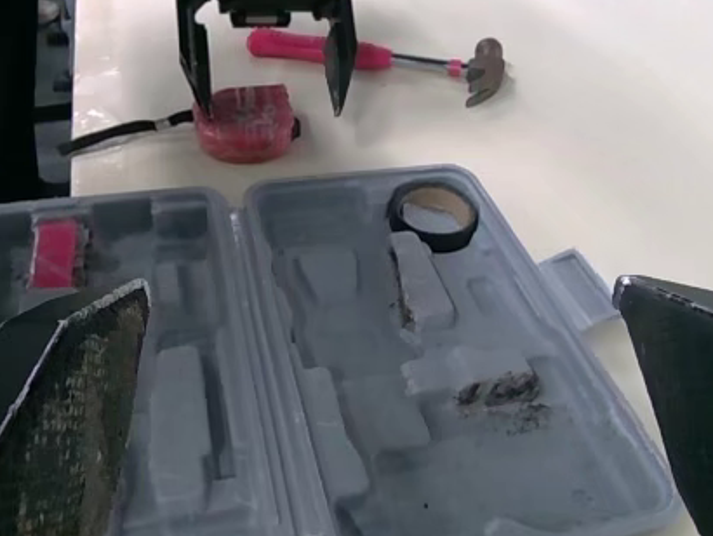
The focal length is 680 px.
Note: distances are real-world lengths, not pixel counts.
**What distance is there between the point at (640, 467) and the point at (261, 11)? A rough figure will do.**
0.31 m

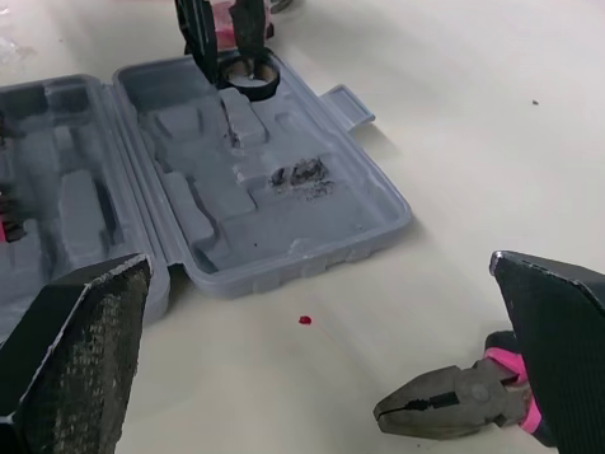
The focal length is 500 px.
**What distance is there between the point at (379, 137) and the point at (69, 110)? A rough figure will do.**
0.20 m

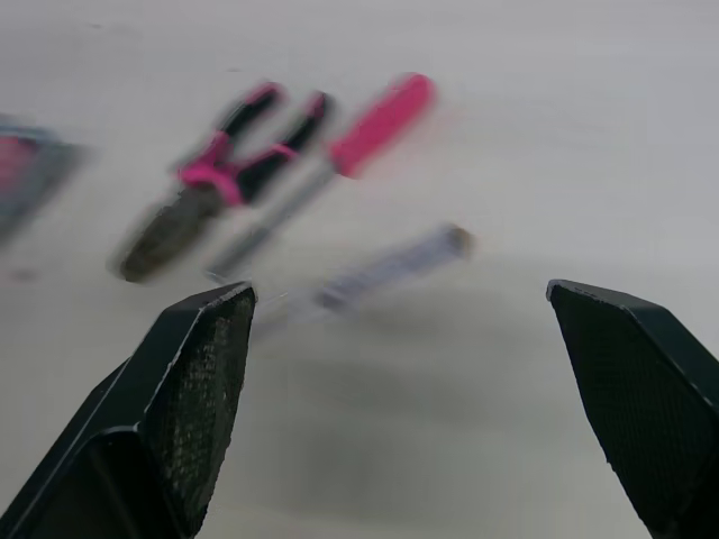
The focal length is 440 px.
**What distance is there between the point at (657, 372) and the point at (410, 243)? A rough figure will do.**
0.13 m

